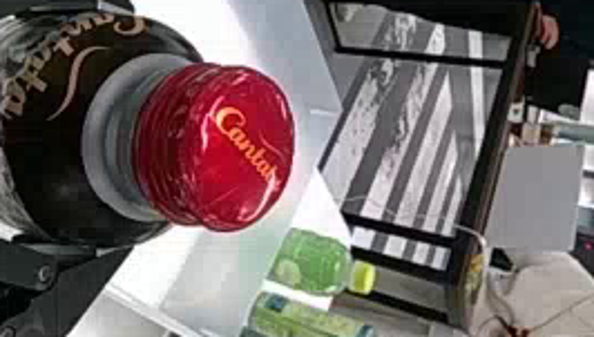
Prompt: what is the distance from camera to point column 443, row 121 minus the distance to point column 389, row 291
(in feet) No need to be exact. Answer in JSON.
Response: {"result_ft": 11}

Prompt: From where the camera is, is point column 360, row 166 the more distant one compared to point column 452, row 280? Answer in JSON.
Response: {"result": true}

Prompt: Work out how far point column 356, row 112 is from the camera's viewpoint. (in feet) No need to be exact. Answer in JSON.
Response: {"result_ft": 10}

Prompt: depth from camera for point column 552, row 101
(in feet) No need to be exact. Answer in JSON.
Response: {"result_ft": 6}

